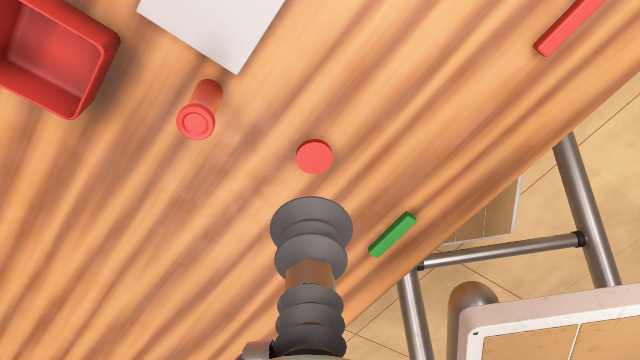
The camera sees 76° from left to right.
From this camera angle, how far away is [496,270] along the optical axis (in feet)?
5.73

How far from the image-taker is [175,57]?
0.42 m

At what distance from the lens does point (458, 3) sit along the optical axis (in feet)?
1.35

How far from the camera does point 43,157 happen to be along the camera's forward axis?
1.577 ft

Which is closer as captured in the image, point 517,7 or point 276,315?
point 517,7

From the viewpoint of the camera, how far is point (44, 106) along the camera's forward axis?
0.40 m

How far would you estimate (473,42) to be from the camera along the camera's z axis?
17.08 inches

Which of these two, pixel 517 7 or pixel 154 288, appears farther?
pixel 154 288

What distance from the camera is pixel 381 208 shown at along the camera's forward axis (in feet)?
1.81

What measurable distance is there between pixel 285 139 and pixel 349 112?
0.266 ft

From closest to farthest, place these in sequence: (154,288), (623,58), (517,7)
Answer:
(517,7) < (623,58) < (154,288)

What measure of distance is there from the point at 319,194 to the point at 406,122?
5.59 inches

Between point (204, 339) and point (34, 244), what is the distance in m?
0.29

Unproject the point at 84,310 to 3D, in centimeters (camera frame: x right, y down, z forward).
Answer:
(-35.8, 19.9, 62.9)

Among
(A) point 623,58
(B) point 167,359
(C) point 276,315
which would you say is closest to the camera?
(A) point 623,58

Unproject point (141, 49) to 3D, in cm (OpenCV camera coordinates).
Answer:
(-18.1, -13.2, 41.9)

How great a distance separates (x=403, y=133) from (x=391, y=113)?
0.03m

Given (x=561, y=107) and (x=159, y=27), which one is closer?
(x=159, y=27)

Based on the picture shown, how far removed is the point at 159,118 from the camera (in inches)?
18.18

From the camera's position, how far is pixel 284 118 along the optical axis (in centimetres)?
47.0

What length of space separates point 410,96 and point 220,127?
0.22 m

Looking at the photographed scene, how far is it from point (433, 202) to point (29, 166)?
19.65 inches

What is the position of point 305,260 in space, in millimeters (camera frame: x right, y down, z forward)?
(-4, 20, 104)
